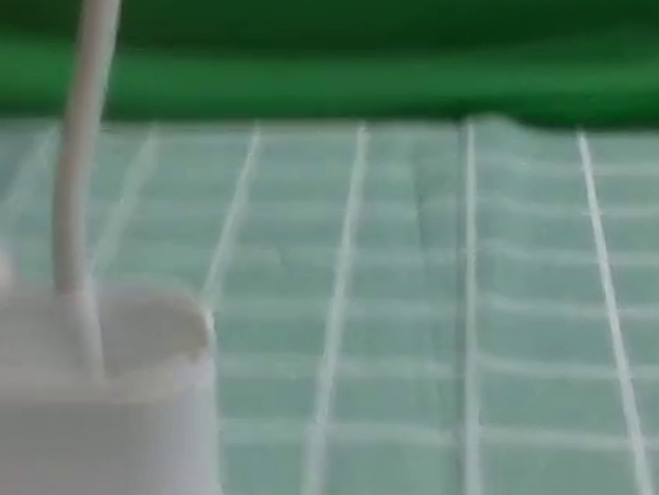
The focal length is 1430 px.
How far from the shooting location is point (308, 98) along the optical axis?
0.67 meters

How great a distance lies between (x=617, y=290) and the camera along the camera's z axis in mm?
532

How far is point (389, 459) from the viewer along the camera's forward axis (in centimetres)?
44.3

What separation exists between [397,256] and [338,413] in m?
0.11

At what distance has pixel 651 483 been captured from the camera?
432mm

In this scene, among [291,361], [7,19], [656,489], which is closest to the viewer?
[656,489]

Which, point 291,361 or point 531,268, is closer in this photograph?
point 291,361

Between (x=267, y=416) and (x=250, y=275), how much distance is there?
94 mm

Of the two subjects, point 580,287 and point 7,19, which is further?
point 7,19

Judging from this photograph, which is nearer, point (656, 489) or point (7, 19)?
point (656, 489)

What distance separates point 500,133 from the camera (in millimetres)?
659

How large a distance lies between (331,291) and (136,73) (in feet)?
0.63

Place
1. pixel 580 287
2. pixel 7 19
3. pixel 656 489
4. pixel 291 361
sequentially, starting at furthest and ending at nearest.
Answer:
pixel 7 19 → pixel 580 287 → pixel 291 361 → pixel 656 489

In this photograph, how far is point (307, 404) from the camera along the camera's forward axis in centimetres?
47.0

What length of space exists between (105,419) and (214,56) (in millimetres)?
373

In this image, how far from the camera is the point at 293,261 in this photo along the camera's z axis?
21.86 inches

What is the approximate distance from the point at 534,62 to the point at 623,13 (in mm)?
43

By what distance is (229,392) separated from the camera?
476 mm

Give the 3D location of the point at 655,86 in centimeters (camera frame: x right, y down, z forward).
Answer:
(14.4, -7.1, 66.4)

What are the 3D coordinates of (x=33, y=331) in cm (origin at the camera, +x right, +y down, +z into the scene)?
(-7.3, 2.1, 35.0)

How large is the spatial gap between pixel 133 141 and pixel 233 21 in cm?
7.2

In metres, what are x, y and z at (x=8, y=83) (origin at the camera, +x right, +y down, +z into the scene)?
(-0.150, -0.077, 0.665)

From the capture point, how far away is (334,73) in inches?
26.53
